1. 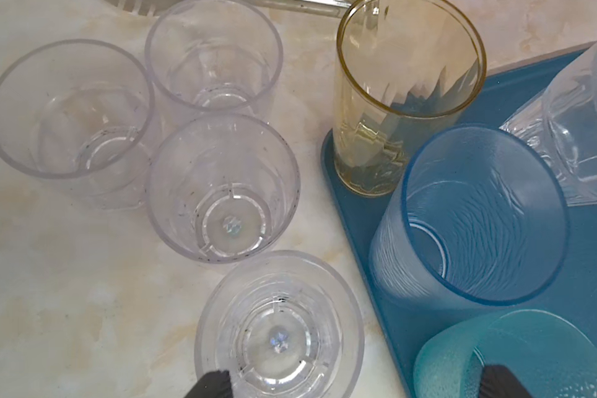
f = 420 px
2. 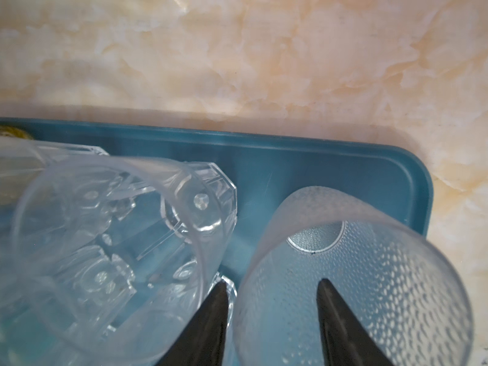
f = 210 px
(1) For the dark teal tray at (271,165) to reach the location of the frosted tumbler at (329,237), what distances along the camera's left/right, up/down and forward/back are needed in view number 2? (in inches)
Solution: right 1.8 inches, then down 2.0 inches, then forward 0.0 inches
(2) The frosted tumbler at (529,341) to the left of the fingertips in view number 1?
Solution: no
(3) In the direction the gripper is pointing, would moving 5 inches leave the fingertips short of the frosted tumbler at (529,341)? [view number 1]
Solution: no
